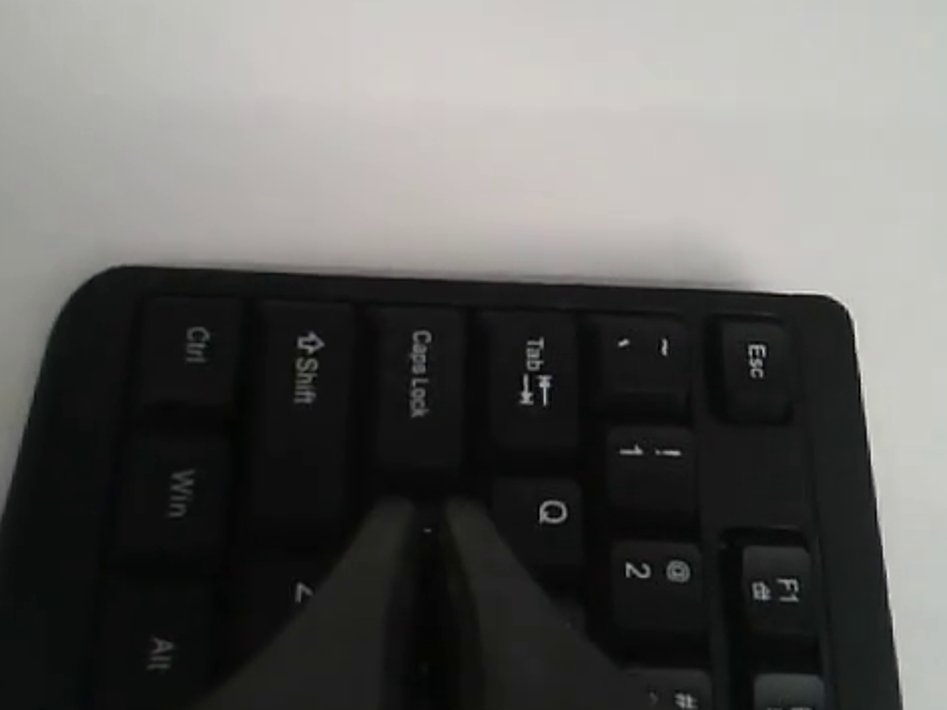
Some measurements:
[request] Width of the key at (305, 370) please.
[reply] 1.5 centimeters
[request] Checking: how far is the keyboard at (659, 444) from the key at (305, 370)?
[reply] 6.0 centimeters
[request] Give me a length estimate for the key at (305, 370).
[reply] 3.8 centimeters
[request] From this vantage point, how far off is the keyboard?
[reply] 16.3 centimeters
